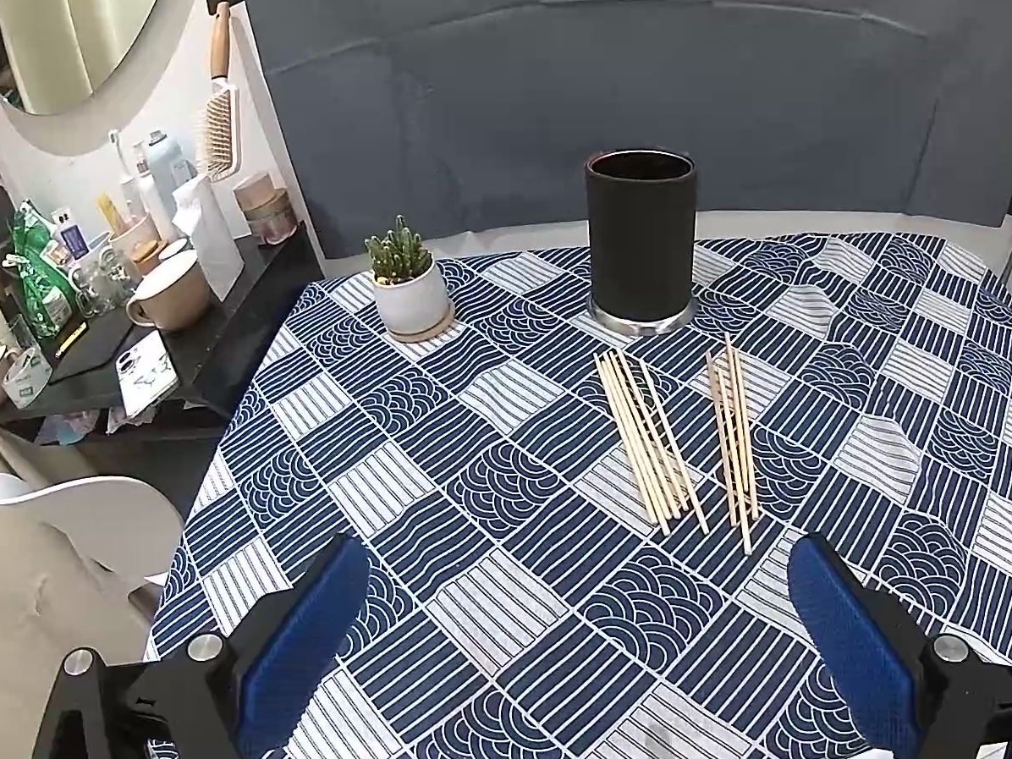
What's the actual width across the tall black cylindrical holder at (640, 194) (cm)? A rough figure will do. 10 centimetres.
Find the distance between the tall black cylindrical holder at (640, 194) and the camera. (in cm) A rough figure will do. 42 centimetres.
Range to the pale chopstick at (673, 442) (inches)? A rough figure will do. 16 inches.
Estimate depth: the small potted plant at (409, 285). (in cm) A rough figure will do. 49 centimetres.
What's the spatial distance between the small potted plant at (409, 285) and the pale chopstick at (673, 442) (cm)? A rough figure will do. 29 centimetres.
